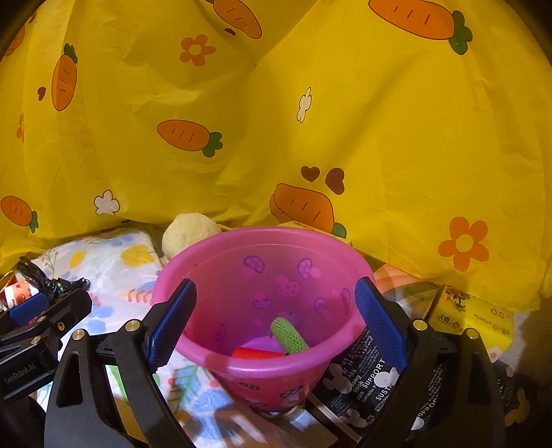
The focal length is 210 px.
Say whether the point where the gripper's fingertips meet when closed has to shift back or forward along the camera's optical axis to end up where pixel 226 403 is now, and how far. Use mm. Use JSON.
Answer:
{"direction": "forward", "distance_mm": 19}

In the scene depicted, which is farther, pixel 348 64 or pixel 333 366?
pixel 333 366

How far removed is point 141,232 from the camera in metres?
0.442

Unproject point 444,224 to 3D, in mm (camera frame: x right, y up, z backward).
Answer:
(236, 2, -226)

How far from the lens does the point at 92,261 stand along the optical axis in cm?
31.9

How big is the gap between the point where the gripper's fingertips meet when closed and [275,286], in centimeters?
23.1

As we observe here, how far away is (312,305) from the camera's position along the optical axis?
32.7 cm

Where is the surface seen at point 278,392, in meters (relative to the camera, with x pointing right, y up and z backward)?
(0.004, -0.178, -0.177)

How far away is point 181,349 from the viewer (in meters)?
0.129

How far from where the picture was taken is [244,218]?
60.1 centimetres

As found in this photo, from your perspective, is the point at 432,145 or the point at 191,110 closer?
the point at 432,145

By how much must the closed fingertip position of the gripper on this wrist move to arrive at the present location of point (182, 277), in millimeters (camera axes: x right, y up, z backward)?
(-114, -27, -111)

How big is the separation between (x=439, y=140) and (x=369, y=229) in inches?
7.66

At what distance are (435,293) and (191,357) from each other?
32.3 cm

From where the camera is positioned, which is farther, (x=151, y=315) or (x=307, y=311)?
(x=307, y=311)

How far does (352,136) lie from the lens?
30.5cm

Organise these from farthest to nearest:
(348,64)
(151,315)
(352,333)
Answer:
(348,64) > (352,333) > (151,315)

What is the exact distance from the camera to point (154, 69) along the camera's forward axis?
0.340 m

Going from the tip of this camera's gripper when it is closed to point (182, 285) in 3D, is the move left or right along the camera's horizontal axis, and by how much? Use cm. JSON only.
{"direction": "left", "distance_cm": 4.9}

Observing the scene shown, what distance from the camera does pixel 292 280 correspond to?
34.0 centimetres

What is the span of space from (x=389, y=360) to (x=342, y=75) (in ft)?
1.188

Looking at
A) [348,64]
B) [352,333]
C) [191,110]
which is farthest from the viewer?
[191,110]

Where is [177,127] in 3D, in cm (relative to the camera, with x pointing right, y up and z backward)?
(-23.4, 23.7, -43.6)

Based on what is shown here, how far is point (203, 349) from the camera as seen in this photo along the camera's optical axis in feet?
0.430

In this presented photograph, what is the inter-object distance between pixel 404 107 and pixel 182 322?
1.099 feet

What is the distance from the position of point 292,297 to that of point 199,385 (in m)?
0.220

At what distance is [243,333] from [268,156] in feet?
1.260
